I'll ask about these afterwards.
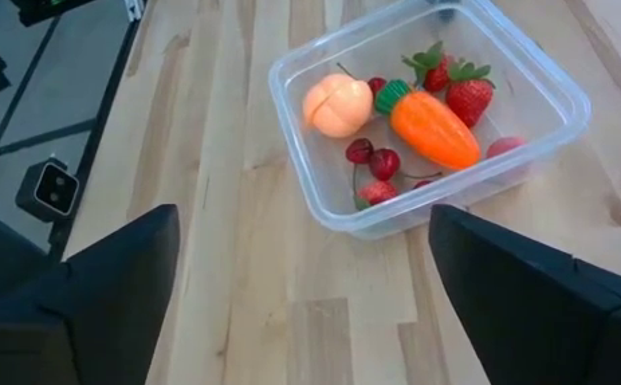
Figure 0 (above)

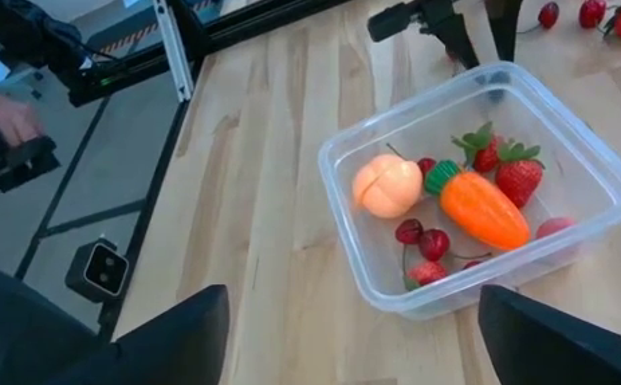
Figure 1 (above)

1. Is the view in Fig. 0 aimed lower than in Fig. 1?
yes
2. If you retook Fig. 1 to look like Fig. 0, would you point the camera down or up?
down
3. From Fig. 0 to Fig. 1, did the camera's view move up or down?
up
